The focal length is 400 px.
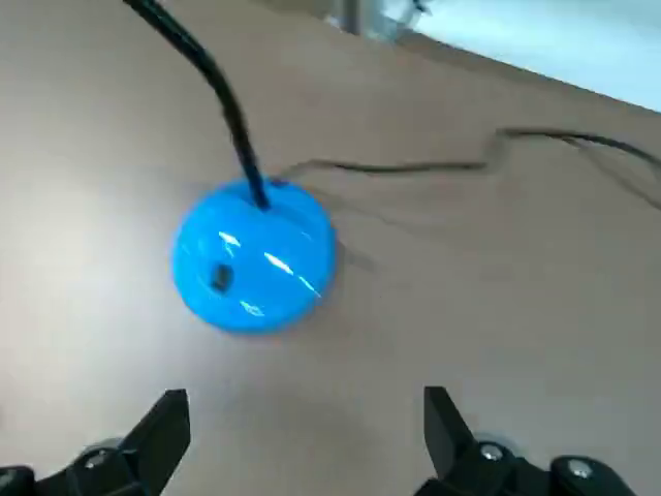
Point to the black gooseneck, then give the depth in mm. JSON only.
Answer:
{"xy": [211, 73], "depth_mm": 222}

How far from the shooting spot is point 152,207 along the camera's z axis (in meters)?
0.378

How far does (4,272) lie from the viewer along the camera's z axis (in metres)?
0.362

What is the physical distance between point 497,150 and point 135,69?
1.289 ft

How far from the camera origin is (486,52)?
42.5 cm

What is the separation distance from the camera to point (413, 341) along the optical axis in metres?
0.323

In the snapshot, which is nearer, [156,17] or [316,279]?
[156,17]

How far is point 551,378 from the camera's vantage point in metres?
0.308

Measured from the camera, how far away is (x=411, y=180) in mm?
374

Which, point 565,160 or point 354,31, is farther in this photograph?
point 354,31

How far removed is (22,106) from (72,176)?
115 mm

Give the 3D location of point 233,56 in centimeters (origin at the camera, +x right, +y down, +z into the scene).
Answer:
(-10.8, -21.3, 43.8)

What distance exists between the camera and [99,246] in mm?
366

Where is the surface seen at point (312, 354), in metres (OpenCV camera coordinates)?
(-0.016, 0.085, 0.324)

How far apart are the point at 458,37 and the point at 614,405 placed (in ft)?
1.257

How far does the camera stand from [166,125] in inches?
16.15

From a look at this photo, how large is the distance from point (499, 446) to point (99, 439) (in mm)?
324

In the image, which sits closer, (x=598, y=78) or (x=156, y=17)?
(x=156, y=17)
